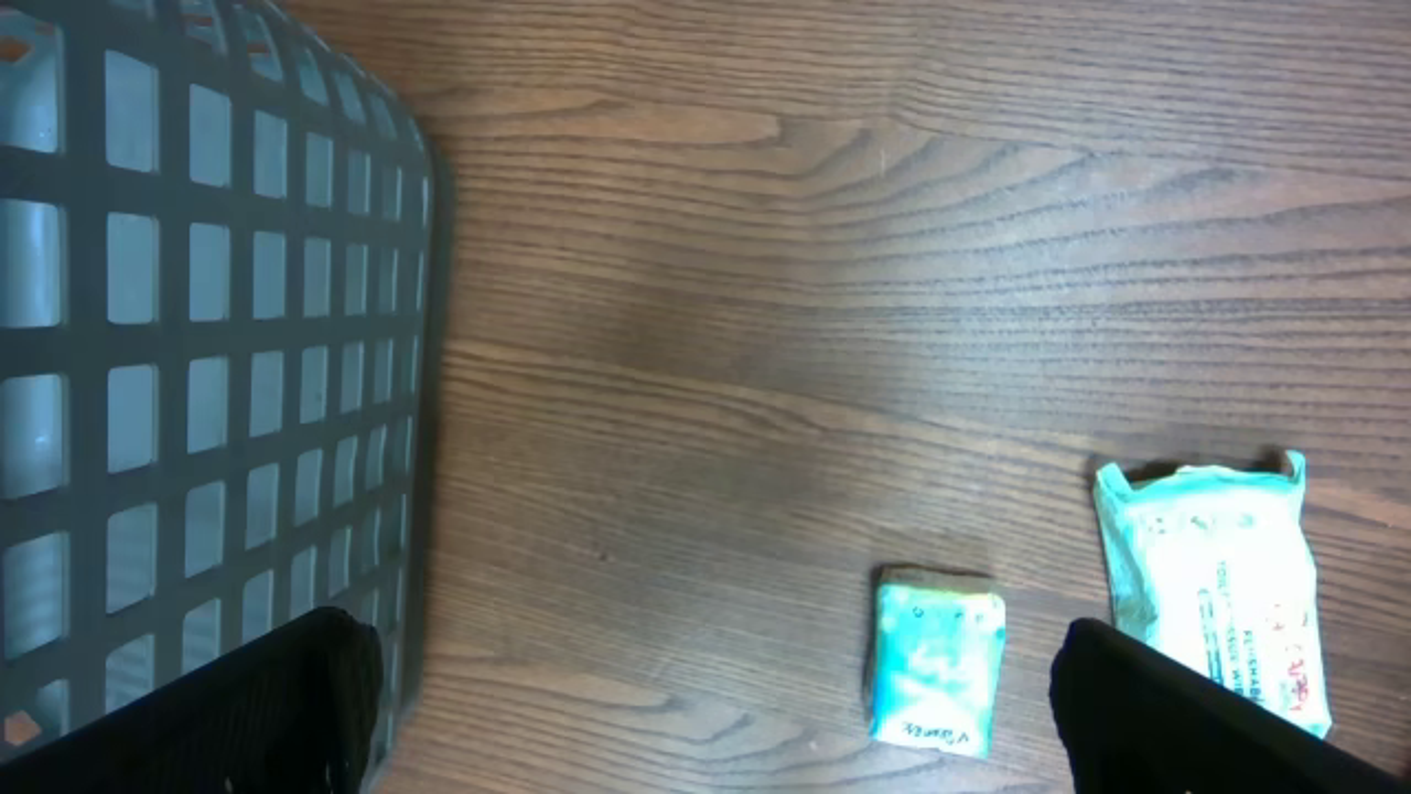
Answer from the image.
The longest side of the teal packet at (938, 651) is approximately 3.0 inches.
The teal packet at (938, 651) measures 2.1 inches across.
